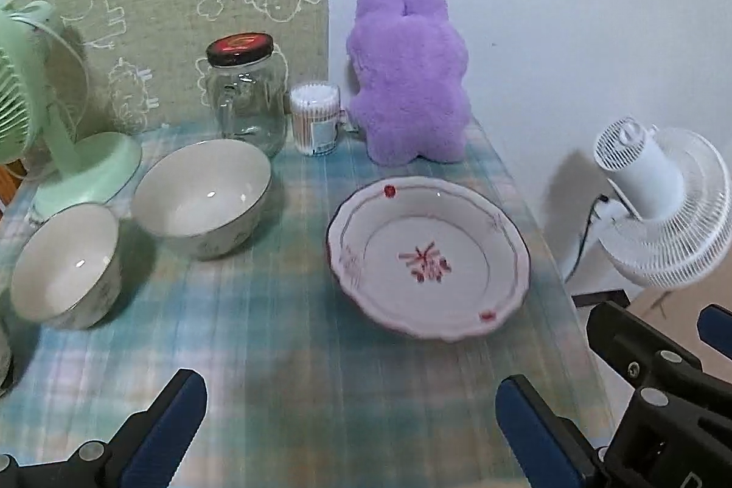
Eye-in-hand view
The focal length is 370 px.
- the red flower at pixel (429, 257) camera range: 34 cm
- line length the purple plush toy at pixel (407, 80) to the dark lid at pixel (241, 50): 18 cm
- distance between the cotton-swab box at pixel (316, 117) and the red flower at pixel (429, 257): 20 cm
- deeper object, the cotton-swab box at pixel (316, 117) vs the dark lid at pixel (241, 50): The cotton-swab box
- measured depth of the purple plush toy at pixel (407, 80): 36 cm
